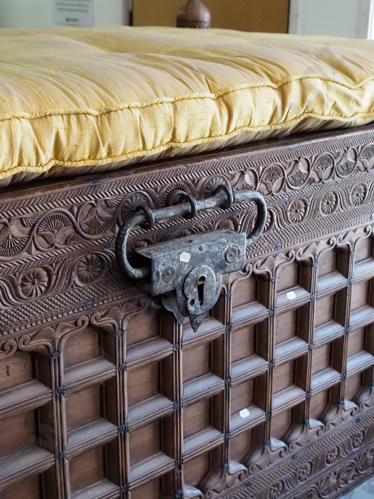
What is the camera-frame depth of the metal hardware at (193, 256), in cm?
82.7
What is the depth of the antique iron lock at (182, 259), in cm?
82.7
